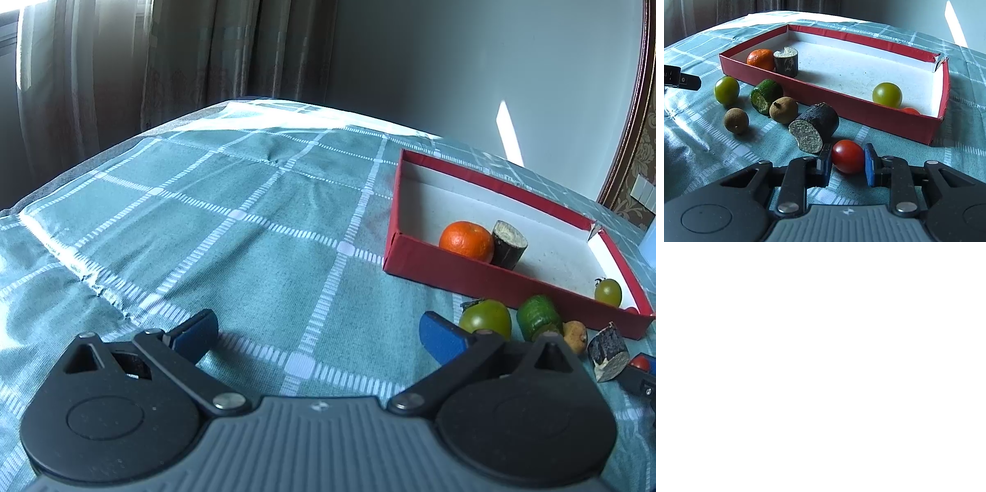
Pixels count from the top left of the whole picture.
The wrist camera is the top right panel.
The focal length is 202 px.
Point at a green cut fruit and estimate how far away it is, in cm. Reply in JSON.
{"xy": [765, 95], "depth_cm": 20.3}
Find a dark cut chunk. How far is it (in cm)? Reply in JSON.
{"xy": [815, 127], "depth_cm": 16.1}
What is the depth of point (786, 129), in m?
0.197
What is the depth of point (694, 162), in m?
0.139
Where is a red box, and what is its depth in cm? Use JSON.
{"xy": [917, 128], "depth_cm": 18.5}
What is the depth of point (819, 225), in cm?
4.9
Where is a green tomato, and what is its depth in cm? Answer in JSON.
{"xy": [887, 94], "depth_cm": 21.4}
